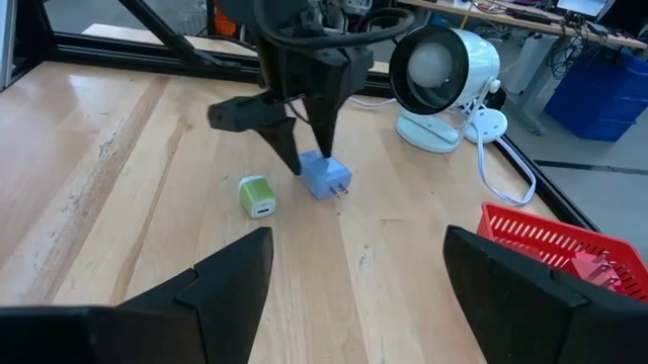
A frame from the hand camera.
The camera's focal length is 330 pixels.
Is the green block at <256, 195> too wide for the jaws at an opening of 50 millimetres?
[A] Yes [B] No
[B] No

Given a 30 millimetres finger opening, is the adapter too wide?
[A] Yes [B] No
[A] Yes

